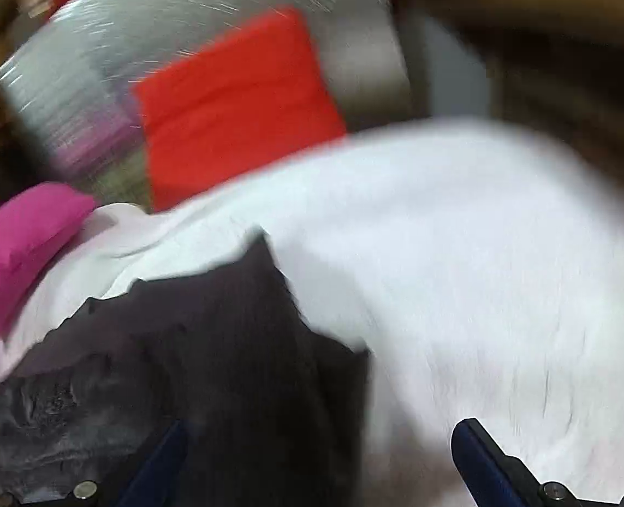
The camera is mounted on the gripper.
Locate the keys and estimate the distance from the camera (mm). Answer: I'd need a view that shows the keys, and this one doesn't.
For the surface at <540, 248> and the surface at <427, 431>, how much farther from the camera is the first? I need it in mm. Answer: Close to 71 millimeters.
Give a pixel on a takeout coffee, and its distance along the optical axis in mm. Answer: I don't see the takeout coffee anywhere in the frame.
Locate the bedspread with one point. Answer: <530, 293>
